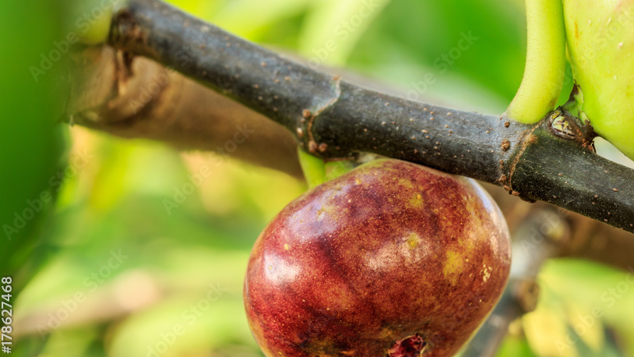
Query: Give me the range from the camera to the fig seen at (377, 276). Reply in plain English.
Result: It's about 16.0 centimeters away.
